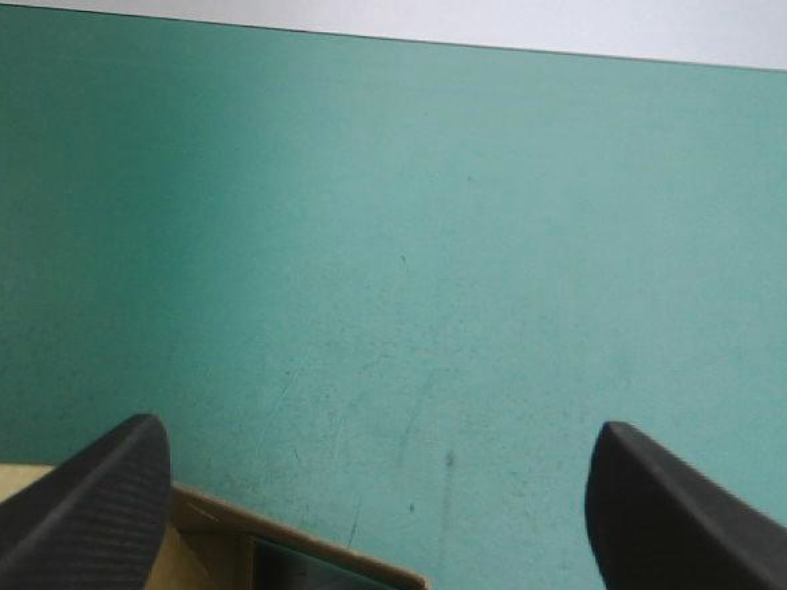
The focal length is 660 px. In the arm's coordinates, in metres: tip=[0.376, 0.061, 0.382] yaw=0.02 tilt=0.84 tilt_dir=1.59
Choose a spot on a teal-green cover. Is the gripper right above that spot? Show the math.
Teal-green cover: pixel (384, 268)
Going straight down, the gripper lands at: (370, 579)
Offset right in the image ≈ 0.007 m
Offset up in the image ≈ 0.209 m
Image right, in the arm's axes = (cos(yaw), sin(yaw)) = (cos(0.02), sin(0.02)) = (1.000, 0.020)
Image up, in the arm's axes = (-sin(yaw), cos(yaw)) = (-0.020, 1.000)
Move = offset right × image right + offset up × image up = 0.007 × (1.000, 0.020) + 0.209 × (-0.020, 1.000) = (0.003, 0.209) m
New position = tip + move = (0.376, 0.061) + (0.003, 0.209) = (0.379, 0.270) m
Distance to move = √(0.003² + 0.209²) = 0.209 m
Lined up (within 0.02 m)? 0.209 ≥ 0.02, so no
